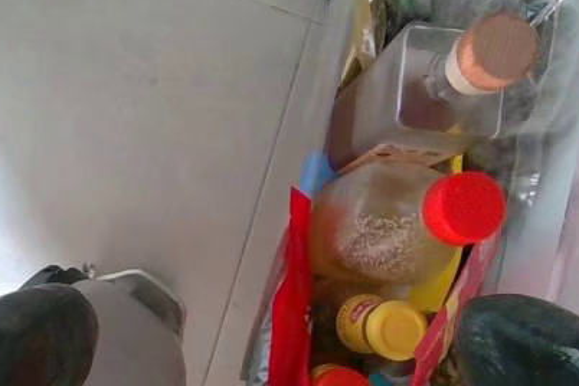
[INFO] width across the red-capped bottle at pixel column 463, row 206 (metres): 0.077
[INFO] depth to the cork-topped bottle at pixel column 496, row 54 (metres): 0.293
